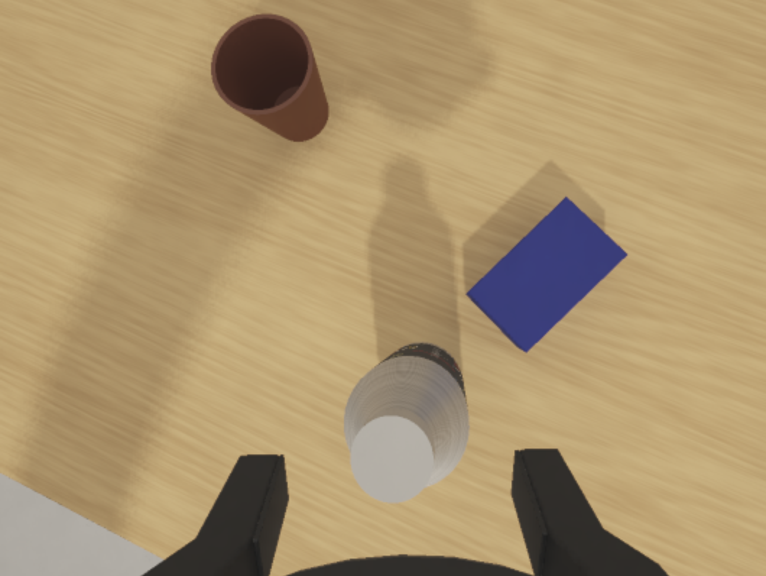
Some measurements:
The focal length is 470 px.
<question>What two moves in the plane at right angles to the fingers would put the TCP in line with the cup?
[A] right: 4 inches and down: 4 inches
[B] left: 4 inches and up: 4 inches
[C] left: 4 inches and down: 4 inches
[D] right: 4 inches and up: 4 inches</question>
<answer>[B]</answer>
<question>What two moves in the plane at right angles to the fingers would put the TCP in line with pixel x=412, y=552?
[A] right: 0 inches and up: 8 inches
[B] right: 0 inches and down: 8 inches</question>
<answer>[B]</answer>
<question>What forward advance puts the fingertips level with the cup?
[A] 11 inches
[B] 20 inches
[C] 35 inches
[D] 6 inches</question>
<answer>[A]</answer>
